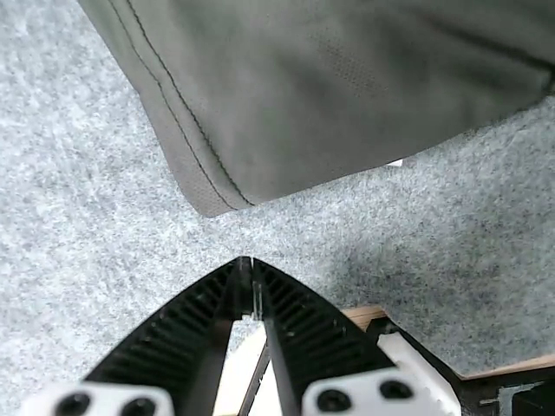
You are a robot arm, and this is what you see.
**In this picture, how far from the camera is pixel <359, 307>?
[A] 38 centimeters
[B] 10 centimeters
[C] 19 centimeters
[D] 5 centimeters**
[C]

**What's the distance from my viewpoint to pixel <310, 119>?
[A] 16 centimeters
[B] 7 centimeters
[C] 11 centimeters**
[A]

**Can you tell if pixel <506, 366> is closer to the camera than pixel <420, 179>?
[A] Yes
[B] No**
[B]

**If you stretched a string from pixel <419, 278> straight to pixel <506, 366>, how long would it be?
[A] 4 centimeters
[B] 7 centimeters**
[B]

